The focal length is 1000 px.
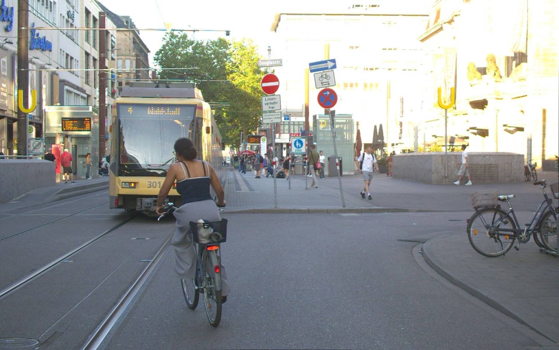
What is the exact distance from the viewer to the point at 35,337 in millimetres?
8551

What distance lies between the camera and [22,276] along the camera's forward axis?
13.0 meters

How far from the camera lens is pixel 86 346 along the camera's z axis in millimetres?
8221

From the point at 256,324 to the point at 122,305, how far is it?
6.28ft

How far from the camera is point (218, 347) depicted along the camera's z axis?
8.11 meters

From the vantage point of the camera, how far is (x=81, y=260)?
15317 millimetres

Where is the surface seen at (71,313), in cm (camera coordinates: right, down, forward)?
(-204, 140, 988)

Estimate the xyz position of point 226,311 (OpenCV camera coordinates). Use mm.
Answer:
(-467, 1267, 9074)

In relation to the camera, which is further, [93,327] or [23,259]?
[23,259]

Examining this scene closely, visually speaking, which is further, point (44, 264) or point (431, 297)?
point (44, 264)

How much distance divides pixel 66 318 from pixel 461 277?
5.53 metres

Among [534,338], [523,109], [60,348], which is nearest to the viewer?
[60,348]

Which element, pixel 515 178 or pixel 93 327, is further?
pixel 515 178

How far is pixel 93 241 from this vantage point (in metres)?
18.6

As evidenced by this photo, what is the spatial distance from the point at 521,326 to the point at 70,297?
4.83 meters

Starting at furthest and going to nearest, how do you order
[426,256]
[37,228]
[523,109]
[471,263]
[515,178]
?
[523,109] → [515,178] → [37,228] → [426,256] → [471,263]

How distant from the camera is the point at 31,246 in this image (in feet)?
57.3

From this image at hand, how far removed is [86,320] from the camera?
9379 mm

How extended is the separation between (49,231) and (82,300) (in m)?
10.5

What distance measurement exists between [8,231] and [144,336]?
13.2 metres

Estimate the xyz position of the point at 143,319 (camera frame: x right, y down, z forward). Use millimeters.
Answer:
(-1277, 1396, 9510)

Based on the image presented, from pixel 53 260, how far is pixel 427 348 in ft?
26.8

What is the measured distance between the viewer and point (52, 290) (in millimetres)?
11653
